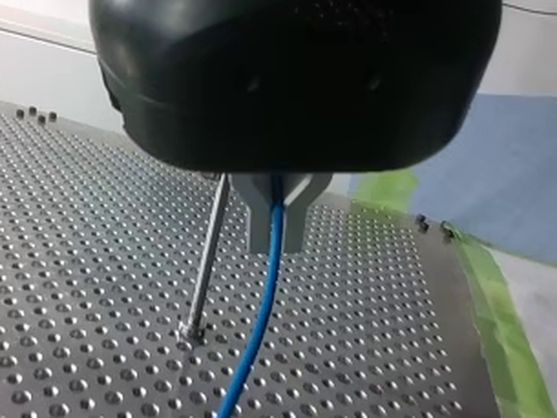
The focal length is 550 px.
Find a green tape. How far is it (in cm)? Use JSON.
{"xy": [384, 188], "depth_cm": 69.8}
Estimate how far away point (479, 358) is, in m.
0.41
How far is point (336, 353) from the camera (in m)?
0.38
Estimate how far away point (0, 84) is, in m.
1.21
